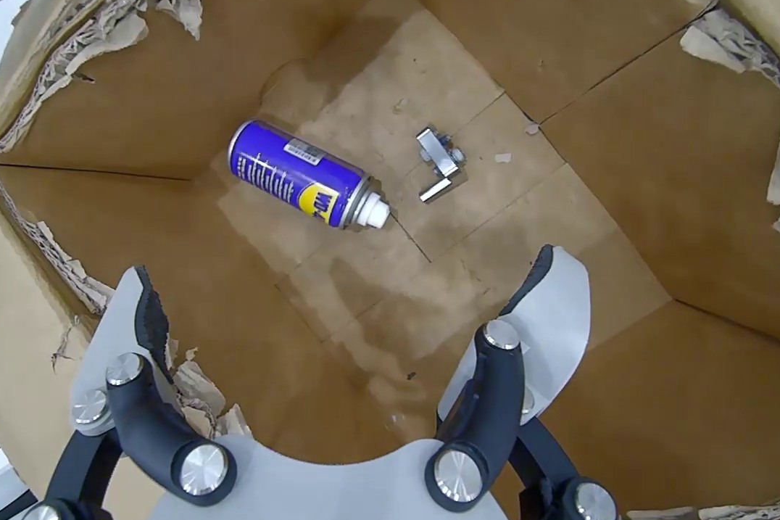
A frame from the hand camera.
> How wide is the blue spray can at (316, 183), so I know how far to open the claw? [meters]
Roughly 0.043 m.
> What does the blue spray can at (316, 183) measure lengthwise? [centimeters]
Around 12.5 cm, longest side.
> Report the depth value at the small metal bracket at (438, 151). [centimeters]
That's 23.0 cm.
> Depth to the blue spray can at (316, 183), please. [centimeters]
Roughly 23.2 cm from the viewpoint.
